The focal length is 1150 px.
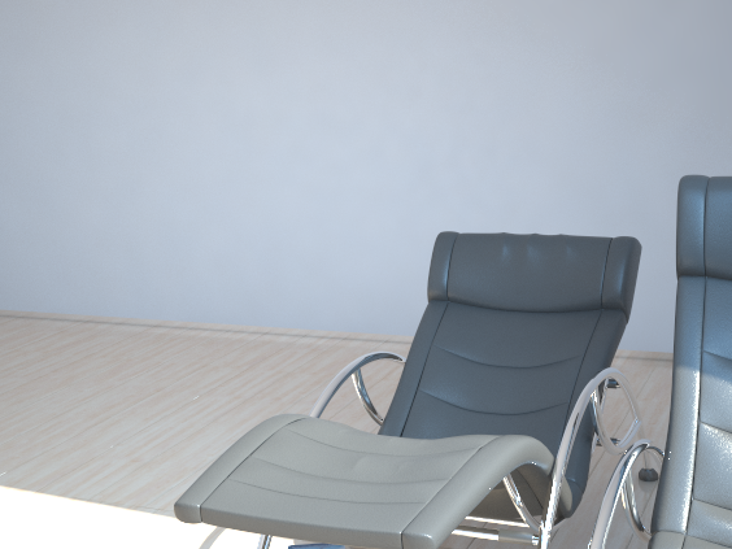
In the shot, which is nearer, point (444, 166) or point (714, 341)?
point (714, 341)

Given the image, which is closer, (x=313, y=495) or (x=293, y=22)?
(x=313, y=495)

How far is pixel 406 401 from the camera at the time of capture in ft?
12.4

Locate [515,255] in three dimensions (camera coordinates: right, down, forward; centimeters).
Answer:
(53, -7, 407)

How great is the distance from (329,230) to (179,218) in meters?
0.96

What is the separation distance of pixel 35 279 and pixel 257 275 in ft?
5.17

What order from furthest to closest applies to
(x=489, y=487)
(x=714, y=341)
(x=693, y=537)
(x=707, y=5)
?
(x=707, y=5) → (x=714, y=341) → (x=693, y=537) → (x=489, y=487)

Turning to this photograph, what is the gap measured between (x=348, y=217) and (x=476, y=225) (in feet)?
2.42

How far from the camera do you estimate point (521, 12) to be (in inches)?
223

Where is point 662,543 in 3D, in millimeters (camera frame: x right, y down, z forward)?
(742, 672, 2876)

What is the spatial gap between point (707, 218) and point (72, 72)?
465 cm

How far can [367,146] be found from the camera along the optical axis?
243 inches

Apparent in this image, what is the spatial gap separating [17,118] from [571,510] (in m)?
4.91

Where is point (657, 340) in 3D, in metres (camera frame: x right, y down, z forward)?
(1.47, 0.33, 5.75)

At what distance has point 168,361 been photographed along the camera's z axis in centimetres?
621

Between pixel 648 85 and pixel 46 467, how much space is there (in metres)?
3.25

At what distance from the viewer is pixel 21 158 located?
7111 millimetres

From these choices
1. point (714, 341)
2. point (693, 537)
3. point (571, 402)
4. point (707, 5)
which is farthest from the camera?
point (707, 5)

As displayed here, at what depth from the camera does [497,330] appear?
3977mm

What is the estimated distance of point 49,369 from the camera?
243 inches

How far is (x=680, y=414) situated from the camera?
9.91 feet

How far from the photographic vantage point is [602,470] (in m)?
4.41

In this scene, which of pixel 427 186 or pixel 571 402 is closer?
pixel 571 402
